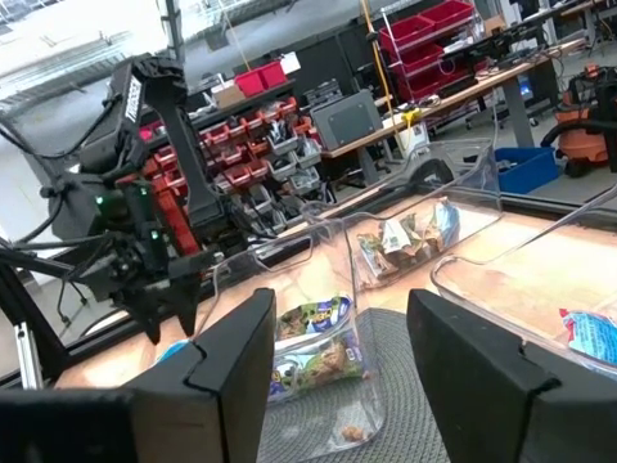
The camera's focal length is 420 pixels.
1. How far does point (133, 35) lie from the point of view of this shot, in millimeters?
The camera is 4344 millimeters from point (133, 35).
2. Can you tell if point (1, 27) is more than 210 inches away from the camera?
No
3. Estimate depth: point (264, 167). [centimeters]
It's 233.1 centimeters away.
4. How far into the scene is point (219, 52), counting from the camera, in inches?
I'd estimate 186.6 inches.
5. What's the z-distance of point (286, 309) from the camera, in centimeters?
58.6 centimeters.
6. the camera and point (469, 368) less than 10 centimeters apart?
Yes
